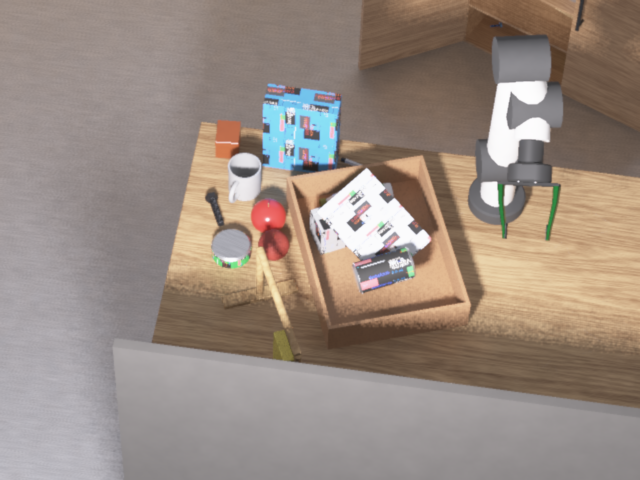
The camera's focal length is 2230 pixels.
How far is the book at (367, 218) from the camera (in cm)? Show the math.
Actual size ≈ 17.1 cm
Edges: (342, 190), (395, 249)
Size in the image = √((395 - 342)² + (249 - 190)²) = 79 px
Depth = focal length × actual size / size in the image = 2230 × 17.1 / 79 = 482.7 cm
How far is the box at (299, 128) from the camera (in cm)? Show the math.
Actual size ≈ 16.5 cm
Edges: (263, 126), (339, 131)
Size in the image = √((339 - 263)² + (131 - 126)²) = 76 px
Depth = focal length × actual size / size in the image = 2230 × 16.5 / 76 = 484.1 cm
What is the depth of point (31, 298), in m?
5.688
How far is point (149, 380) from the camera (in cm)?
422.2
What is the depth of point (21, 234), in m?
5.807
